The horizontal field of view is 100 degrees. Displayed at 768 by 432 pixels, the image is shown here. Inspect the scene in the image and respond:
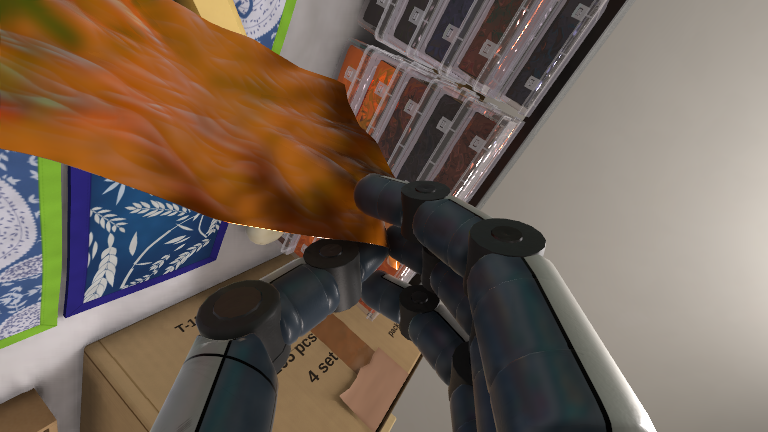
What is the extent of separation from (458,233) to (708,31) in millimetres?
1509

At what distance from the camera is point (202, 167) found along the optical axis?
9.5 centimetres

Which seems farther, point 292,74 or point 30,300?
point 30,300

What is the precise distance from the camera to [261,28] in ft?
0.905

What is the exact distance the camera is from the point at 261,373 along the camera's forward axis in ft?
0.243

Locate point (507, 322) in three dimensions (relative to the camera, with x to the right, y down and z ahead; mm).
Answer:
(21, 18, 55)

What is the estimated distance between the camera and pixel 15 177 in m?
0.202

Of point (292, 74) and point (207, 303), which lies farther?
point (292, 74)

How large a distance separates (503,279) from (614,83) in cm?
145.3

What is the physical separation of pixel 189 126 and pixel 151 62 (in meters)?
0.041

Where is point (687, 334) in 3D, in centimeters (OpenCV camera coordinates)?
(117.2, 45.8, 124.7)

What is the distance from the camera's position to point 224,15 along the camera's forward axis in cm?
22.0

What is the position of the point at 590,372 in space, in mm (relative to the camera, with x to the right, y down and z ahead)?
(29, 22, 45)

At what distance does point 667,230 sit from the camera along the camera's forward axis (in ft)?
3.931

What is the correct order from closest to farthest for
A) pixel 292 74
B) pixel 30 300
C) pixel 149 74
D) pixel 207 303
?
pixel 207 303 < pixel 149 74 < pixel 292 74 < pixel 30 300

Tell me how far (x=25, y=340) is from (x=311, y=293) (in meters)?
0.354

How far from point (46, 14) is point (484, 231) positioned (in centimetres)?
14.7

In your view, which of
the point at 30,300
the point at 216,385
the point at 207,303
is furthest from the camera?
the point at 30,300

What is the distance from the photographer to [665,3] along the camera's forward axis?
105.9 centimetres

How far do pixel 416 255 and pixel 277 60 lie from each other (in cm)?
15.1

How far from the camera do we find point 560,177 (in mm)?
1315

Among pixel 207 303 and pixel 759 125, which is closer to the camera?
pixel 207 303

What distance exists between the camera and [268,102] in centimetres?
16.6
